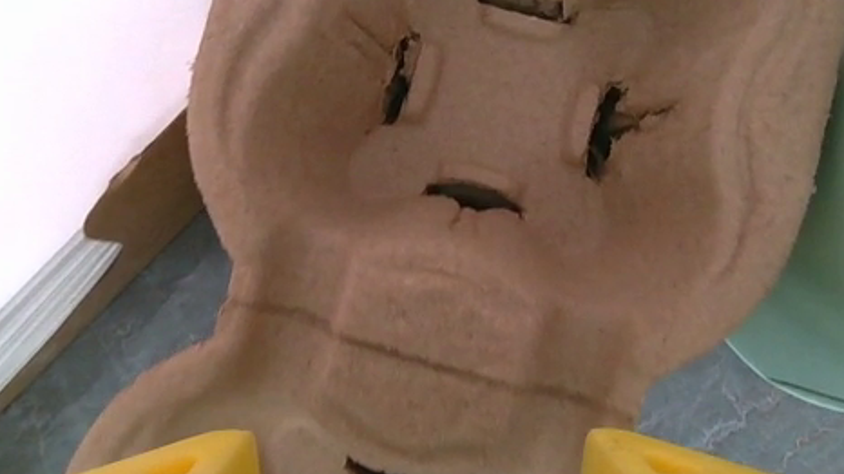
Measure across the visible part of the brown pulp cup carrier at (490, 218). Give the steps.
Physical span ≈ 9.9 cm
Opposite edges: (189, 128), (760, 299)
Apparent span = sqrt((760 - 189)^2 + (299 - 128)^2) = 596 px
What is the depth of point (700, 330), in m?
0.113
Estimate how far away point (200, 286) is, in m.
0.206
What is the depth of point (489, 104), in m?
0.158
